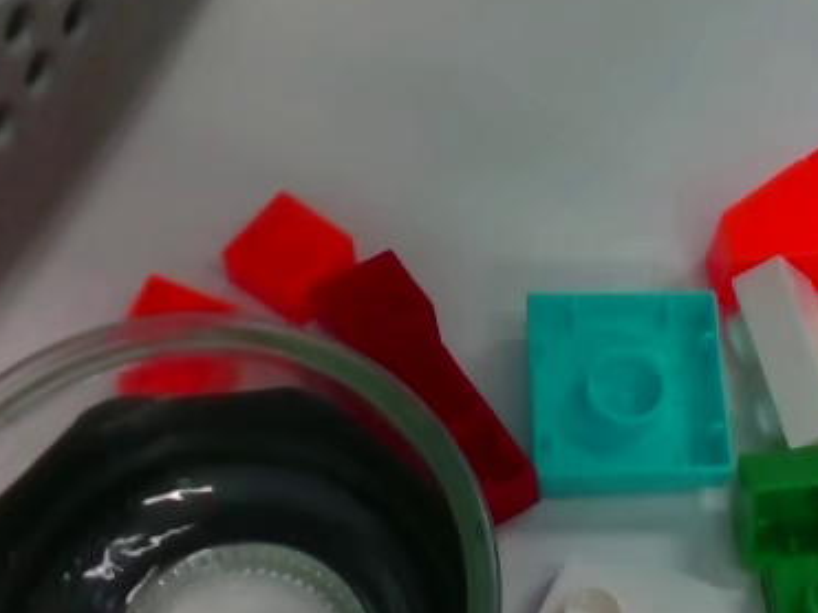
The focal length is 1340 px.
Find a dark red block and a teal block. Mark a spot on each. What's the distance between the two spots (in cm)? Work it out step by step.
Dark red block: pixel (371, 307), depth ≈ 21.7 cm
Teal block: pixel (627, 367), depth ≈ 21.7 cm
Gap in the image plane ≈ 4.2 cm
Depth gap = 21.7 − 21.7 = 0.0 cm
Total distance = √(gap in the image plane² + depth gap²) = √(4.2² + 0.0²) = 4.2 cm
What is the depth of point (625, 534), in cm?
21.5
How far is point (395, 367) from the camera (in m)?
0.214
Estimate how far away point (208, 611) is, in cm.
20.0
